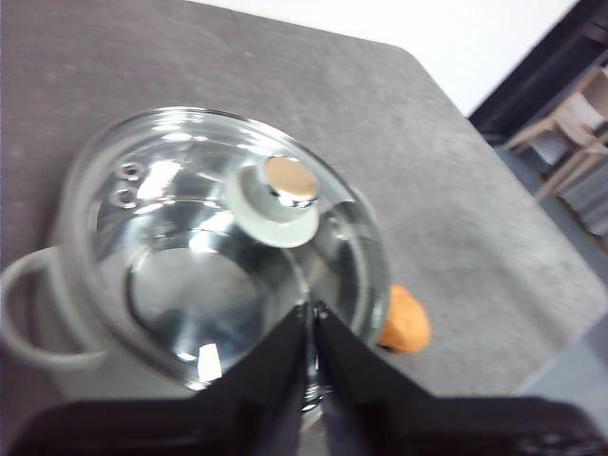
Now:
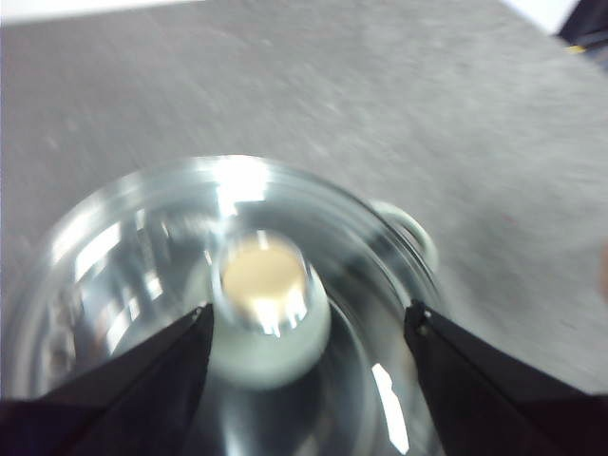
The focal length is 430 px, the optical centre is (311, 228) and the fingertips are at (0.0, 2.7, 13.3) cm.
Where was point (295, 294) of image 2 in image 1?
[306, 194]
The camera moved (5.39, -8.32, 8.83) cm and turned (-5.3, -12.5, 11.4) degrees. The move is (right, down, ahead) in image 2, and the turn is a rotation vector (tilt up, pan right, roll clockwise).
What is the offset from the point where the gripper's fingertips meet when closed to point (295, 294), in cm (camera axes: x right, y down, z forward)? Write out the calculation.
Same point in image 1: (306, 194)
Lens distortion: small
Corrected for the turn = (306, 194) rotated by (5.3, 12.5, -11.4) degrees = (390, 145)
Parallax in y = 145 - 294 = -149 px
Pixels from centre = 145 - 228 = -83 px
Depth = (focal length · move down - pixels from centre · move ahead) / parallax = (430 · (-8.32) - (-83) · 8.83) / (-149) = (-3577.6 - (-732.89)) / (-149) = -2844.71 / (-149) = 19.1 cm
Right of the camera = (x - centre x) · depth / focal length = (295 - 311) · 19.1 / 430 = -0.7 cm
Down from the camera = (y - centre y) · depth / focal length = (294 - 228) · 19.1 / 430 = 2.9 cm
From the fingertips = (right, down, depth) - fingertips = (-0.7, 2.9, 19.1) - (0.0, 2.7, 13.3) = (-0.7, 0.2, 5.8) cm
Would the fingertips close on that exact spot? no
